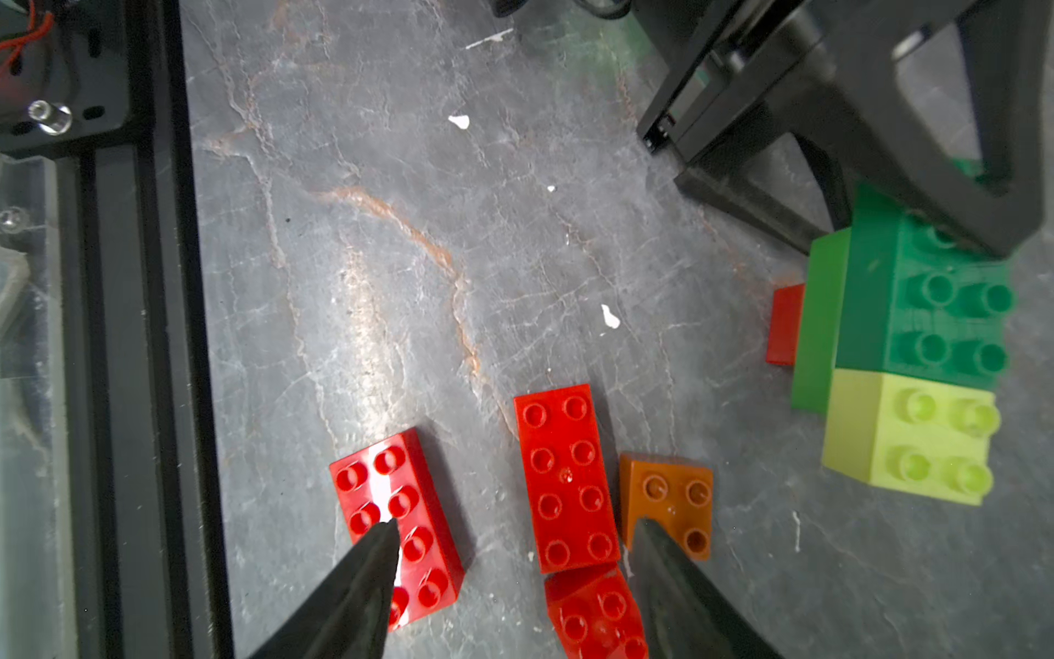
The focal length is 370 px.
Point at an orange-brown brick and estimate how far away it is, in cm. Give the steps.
Pixel: (667, 496)
Opposite edges: (621, 505), (712, 509)
Size in the image = √((712 − 621)² + (509 − 505)²) = 91 px
Physical size ≈ 3.4 cm
Depth = focal length × physical size ÷ size in the image = 370 × 3.4 ÷ 91 = 13.8 cm
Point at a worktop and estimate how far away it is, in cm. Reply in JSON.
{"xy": [398, 227], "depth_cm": 17.8}
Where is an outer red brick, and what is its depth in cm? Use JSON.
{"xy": [365, 491], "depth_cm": 14.7}
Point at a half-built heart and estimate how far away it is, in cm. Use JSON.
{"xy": [912, 342], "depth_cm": 10.6}
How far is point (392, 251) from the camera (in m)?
0.177
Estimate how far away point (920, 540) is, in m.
0.157
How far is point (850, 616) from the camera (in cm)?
15.4
